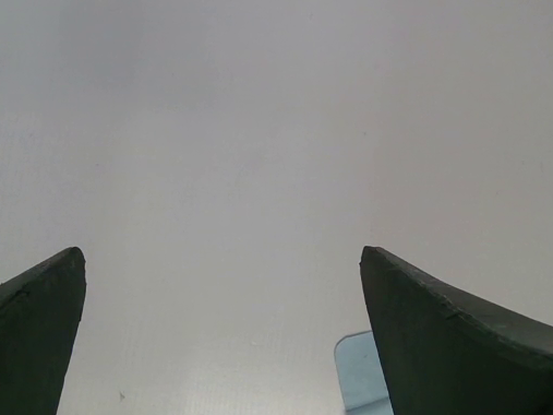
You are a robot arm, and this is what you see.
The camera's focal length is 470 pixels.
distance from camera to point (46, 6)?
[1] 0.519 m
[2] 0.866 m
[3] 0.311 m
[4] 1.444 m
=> [3] 0.311 m
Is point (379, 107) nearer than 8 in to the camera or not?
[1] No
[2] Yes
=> [1] No
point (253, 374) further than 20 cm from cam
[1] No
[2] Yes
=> [2] Yes
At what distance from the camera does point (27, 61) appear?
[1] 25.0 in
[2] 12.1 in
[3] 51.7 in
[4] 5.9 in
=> [2] 12.1 in
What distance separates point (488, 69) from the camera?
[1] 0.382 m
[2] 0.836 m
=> [1] 0.382 m
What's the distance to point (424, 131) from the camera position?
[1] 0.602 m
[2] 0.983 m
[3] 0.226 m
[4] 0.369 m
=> [4] 0.369 m
